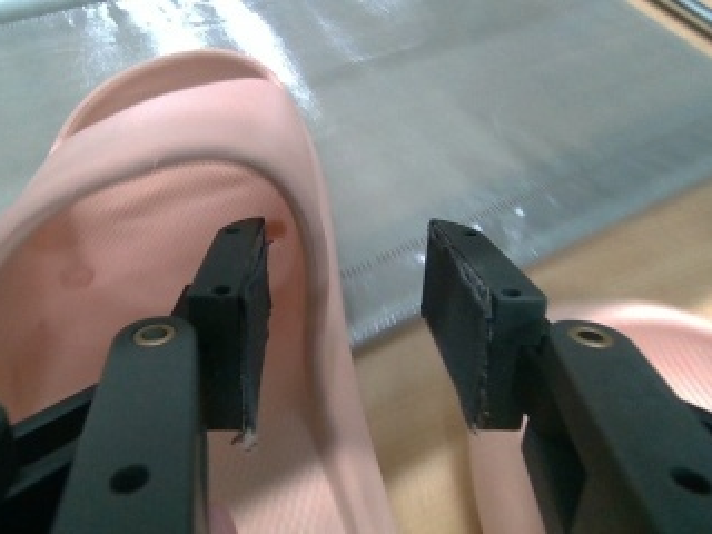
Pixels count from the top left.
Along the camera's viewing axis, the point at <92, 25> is 9.9 in out.
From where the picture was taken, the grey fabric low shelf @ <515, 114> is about 9.6 in away.
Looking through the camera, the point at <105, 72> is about 9.2 in away.
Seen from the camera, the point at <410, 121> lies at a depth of 9.2 in.
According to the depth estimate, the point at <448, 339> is 3.9 in from the camera.
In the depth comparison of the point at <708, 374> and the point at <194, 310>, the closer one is the point at <194, 310>.
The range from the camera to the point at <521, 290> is 3.3 in.
